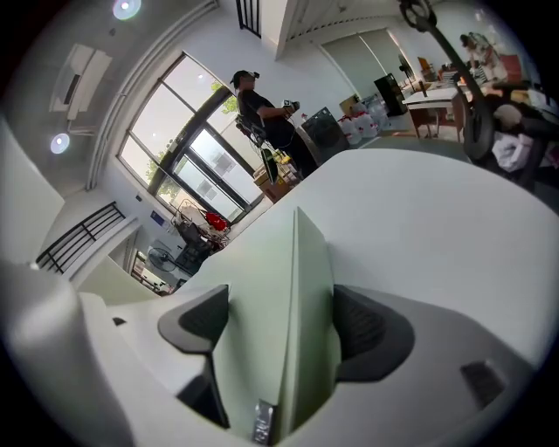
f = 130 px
**What distance is point (358, 109) from the camera at (centimetres)? Just the number.**
206

**What distance is point (218, 183) from the camera at (centimetres)? Just the number.**
316

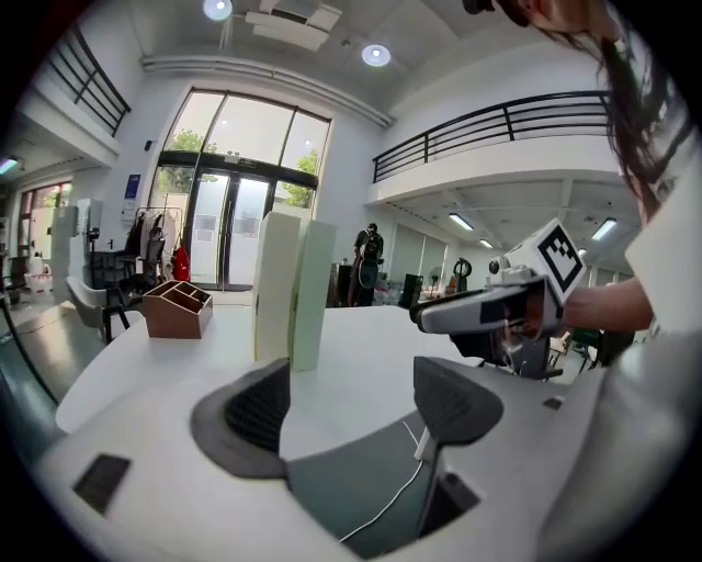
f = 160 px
**What distance is point (302, 306) from the camera at (centimetres)? Just the number.**
30

**What distance is point (423, 188) from the camera at (centimetres)? Just the number.**
246

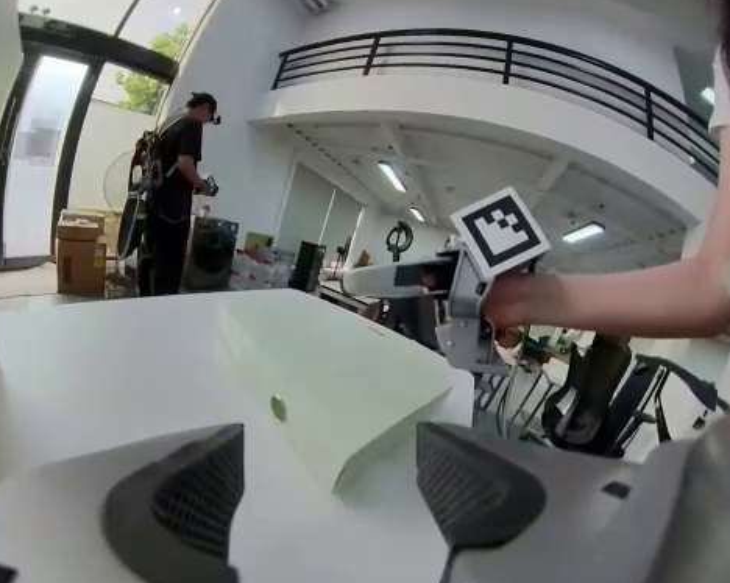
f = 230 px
**What distance is point (264, 113) from the camera at (centimetres)? Just the number.**
266

**What distance is point (290, 457) from the camera at (centimetres)? Just the number.**
18

